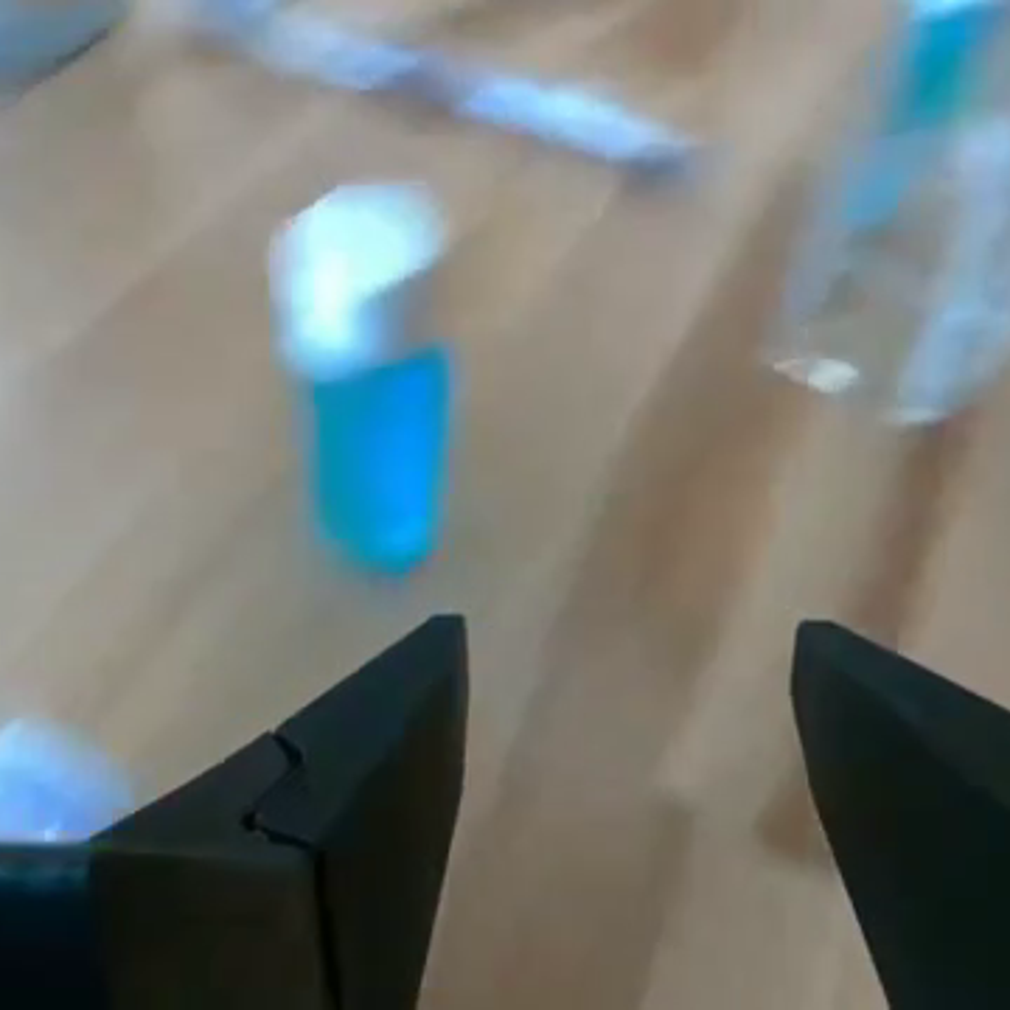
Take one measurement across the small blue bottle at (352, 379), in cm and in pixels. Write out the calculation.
Physical span ≈ 2.8 cm
Endpoints: (299, 382), (451, 376)
Apparent span = sqrt((451 - 299)^2 + (382 - 376)^2) = 152 px
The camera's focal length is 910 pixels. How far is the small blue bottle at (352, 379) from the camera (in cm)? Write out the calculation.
Distance from the camera = focal length * physical span / apparent span = 910 * 2.8 / 152 = 16.8 cm
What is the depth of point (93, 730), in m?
0.182
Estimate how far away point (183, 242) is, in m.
0.250
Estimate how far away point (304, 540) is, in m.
0.211
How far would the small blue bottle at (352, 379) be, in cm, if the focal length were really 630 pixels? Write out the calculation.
Distance from the camera = focal length * physical span / apparent span = 630 * 2.8 / 152 = 11.6 cm
